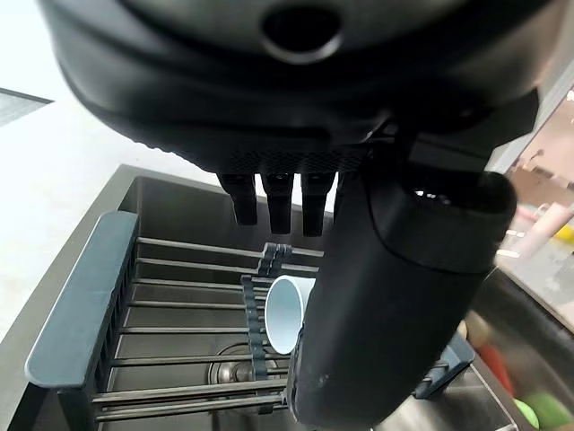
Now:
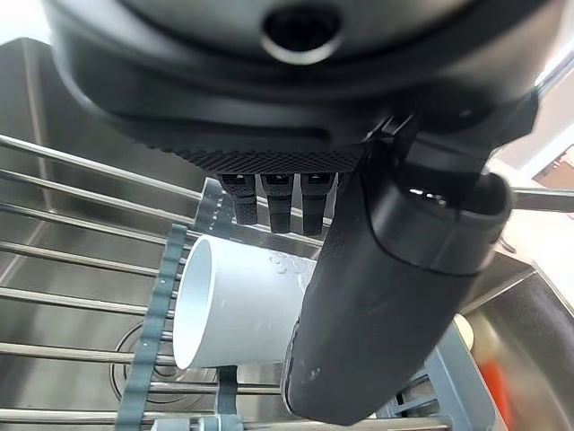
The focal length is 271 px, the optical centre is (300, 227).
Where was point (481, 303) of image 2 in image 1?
hidden
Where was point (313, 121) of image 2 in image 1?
on the gripper
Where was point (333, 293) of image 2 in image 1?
on the gripper
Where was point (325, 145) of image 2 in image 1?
on the gripper
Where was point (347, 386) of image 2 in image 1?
on the gripper
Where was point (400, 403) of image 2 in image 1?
hidden
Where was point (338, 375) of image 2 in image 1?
on the gripper
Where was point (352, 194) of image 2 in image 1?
on the gripper
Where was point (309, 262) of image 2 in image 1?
hidden
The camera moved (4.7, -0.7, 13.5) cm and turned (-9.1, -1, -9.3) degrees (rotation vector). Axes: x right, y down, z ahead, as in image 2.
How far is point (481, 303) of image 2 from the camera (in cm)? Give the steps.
Match in image 1: hidden, so can't triangulate
Depth ≈ 47.8 cm
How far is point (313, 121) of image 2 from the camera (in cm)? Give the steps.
Match in image 1: it moves with the camera, so can't triangulate
Depth ≈ 5.3 cm
